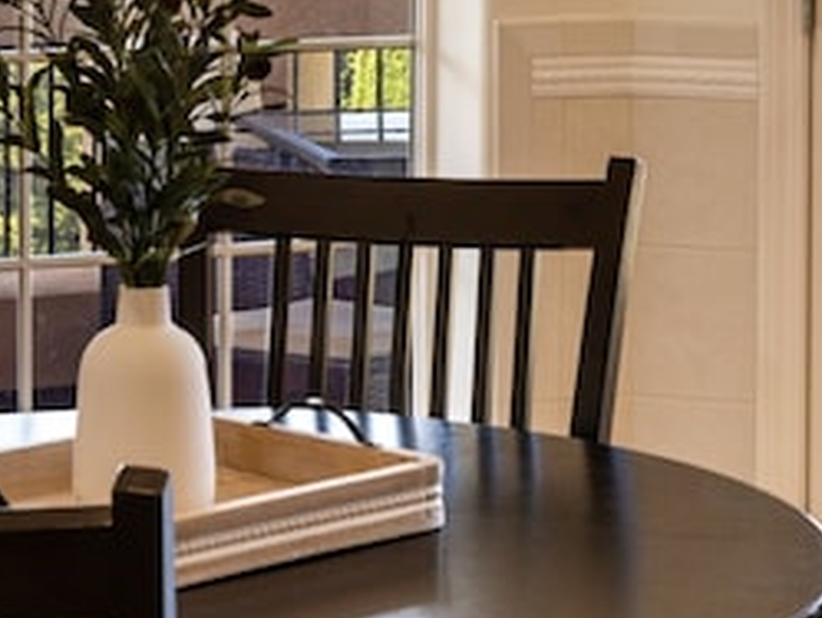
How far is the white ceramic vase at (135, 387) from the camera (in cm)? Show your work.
Endpoints: (120, 286), (192, 514)
Actual size ~ 18.9 cm
Size in pixels = sqrt((192 - 120)**2 + (514 - 286)**2) = 239 px
Focal length ~ 2410 px
Depth = focal length * actual size / size in pixels = 2410 * 18.9 / 239 = 190.6 cm
